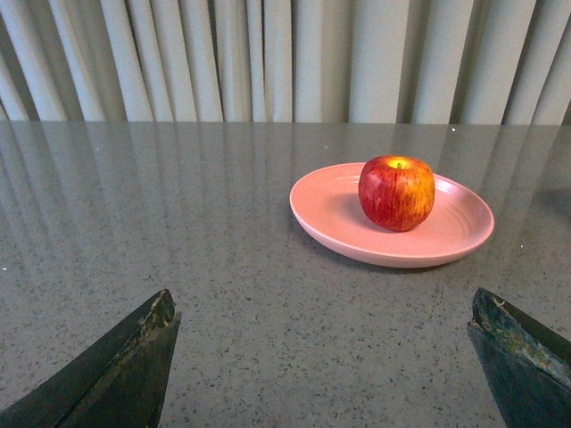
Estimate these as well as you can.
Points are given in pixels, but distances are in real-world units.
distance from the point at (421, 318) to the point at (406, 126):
53.5 cm.
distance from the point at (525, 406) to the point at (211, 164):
48.1 cm.
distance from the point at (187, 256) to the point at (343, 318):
14.8 cm.
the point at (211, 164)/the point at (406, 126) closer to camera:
The point at (211, 164).
